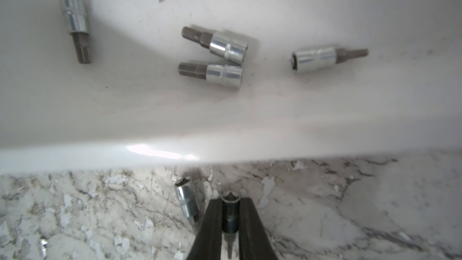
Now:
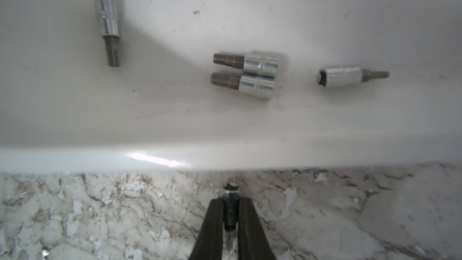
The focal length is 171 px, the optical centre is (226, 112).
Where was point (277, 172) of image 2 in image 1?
[254, 161]
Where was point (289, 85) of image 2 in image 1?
[261, 71]
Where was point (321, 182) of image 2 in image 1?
[299, 170]
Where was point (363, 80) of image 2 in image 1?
[338, 61]
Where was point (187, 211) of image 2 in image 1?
[167, 202]
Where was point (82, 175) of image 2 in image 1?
[69, 170]
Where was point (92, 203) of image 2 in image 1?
[81, 196]
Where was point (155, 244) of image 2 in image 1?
[140, 233]
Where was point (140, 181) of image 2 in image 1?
[122, 174]
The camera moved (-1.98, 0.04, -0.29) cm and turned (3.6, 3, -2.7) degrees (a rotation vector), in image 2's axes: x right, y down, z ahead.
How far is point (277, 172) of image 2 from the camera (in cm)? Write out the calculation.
In image 1: (254, 161)
Lens distortion: small
With the camera's turn undone = (254, 161) rotated by (-3.6, -3, 2.7) degrees = (243, 174)
Shift in x = 243 - 277 = -34 px
Pixels from centre = 243 - 226 = 17 px
Depth = (focal length * move right - pixels from centre * move ahead) / shift = (171 * (-1.98) - 17 * (-0.29)) / (-34) = (-338.58 - (-4.93)) / (-34) = -333.65 / (-34) = 9.8 cm
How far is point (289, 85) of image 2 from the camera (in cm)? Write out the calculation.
In image 1: (261, 71)
Lens distortion: small
With the camera's turn undone = (261, 71) rotated by (-3.6, -3, 2.7) degrees = (253, 84)
Shift in x = 253 - 289 = -36 px
Pixels from centre = 253 - 226 = 27 px
Depth = (focal length * move right - pixels from centre * move ahead) / shift = (171 * (-1.98) - 27 * (-0.29)) / (-36) = (-338.58 - (-7.83)) / (-36) = -330.75 / (-36) = 9.2 cm
